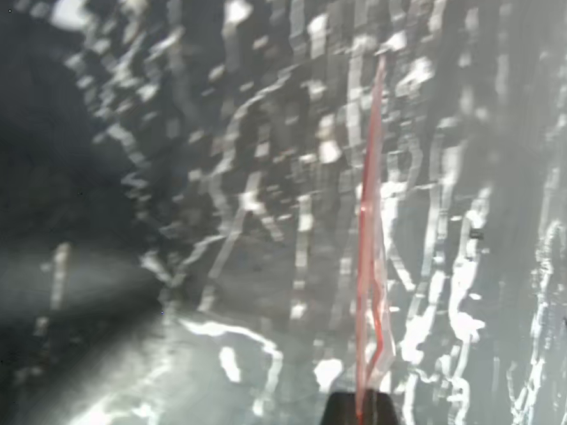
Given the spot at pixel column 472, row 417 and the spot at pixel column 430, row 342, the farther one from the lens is the spot at pixel column 472, row 417.
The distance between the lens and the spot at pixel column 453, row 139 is eighteen centimetres.
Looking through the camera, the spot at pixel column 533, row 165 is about twenty-five centimetres away.
